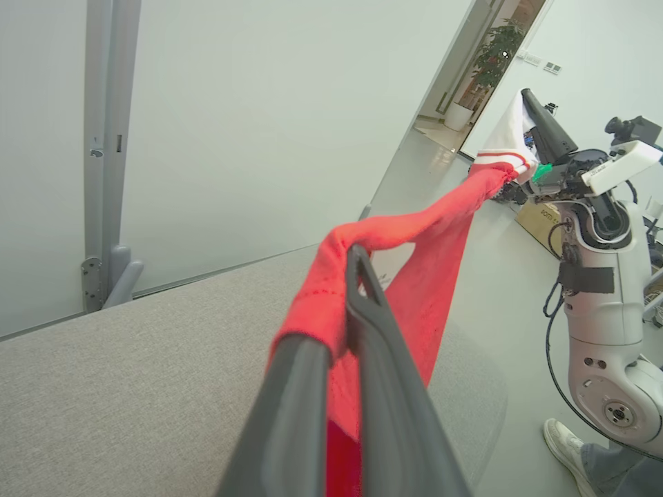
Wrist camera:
How far apart, point to point, are the spot at pixel 161,342 and the pale partition wall near 235,138? [cm] A rough figure will do.

About 50 cm

Estimate the camera's range to the pale partition wall near 235,138. [cm] A rough figure will do.

About 78 cm

How far is the spot at pixel 588,461 from where the picture was taken? [cm] A rough figure will do.

About 96 cm

Does the gap between the lens and the spot at pixel 188,461 exceed 80 cm? Reply YES or NO.

NO

Looking at this photo, what's the depth of the spot at pixel 161,342? [cm] A rough figure will do.

About 47 cm

